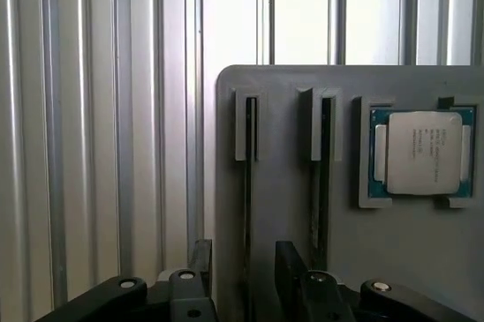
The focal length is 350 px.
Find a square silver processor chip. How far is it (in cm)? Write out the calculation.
Position in the image: (424, 138)
Opposite edges: (423, 194), (425, 111)
Apparent span = √((425 − 423)² + (194 − 111)²) = 83 px
Real span ≈ 4.2 cm
Distance = focal length × real span / apparent span = 350 × 4.2 / 83 = 17.7 cm
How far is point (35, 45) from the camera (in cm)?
19.5
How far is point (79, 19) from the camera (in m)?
0.194
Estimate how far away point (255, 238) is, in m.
0.191
